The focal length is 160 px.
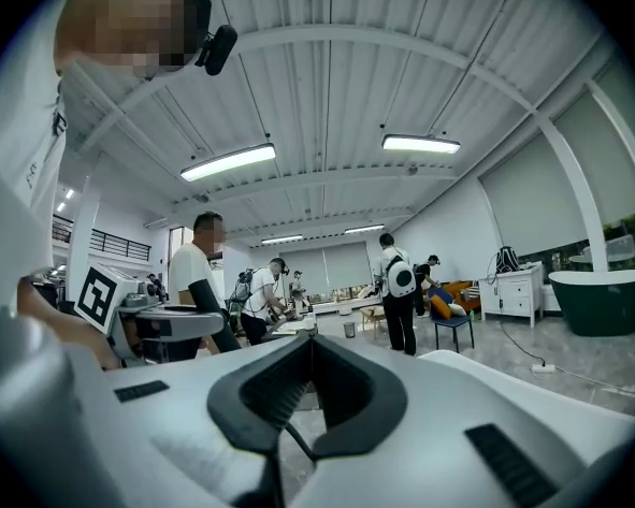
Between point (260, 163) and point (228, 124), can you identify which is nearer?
point (228, 124)

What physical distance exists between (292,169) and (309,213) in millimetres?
1591

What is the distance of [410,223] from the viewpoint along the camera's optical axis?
177.39 inches

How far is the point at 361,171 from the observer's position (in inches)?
93.48

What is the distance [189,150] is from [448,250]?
199.02 inches

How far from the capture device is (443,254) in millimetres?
3375

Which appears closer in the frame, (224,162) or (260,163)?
(224,162)

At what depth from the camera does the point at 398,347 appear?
1.876m

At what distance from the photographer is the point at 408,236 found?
468.7 centimetres

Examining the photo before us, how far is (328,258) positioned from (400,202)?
2521 millimetres

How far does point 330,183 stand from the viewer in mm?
2389

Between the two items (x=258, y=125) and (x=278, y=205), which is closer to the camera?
(x=258, y=125)

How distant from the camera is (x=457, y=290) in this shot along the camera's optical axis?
2.407 metres

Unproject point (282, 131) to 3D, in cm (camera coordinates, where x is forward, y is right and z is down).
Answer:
(157.2, -40.1, -139.9)

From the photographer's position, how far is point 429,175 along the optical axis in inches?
94.10

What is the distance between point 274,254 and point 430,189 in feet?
15.134

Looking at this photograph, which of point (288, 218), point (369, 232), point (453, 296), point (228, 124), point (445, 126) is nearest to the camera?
point (228, 124)

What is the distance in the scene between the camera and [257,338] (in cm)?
138.5

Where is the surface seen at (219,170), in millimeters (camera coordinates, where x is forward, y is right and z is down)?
(1545, -1100, -944)

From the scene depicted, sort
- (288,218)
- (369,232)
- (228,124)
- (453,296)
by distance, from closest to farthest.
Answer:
(228,124), (453,296), (288,218), (369,232)

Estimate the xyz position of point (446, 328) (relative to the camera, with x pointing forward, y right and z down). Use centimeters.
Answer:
(223.0, 220.9, 127.4)

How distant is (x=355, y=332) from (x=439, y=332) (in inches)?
64.20

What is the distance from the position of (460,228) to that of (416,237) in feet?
5.091
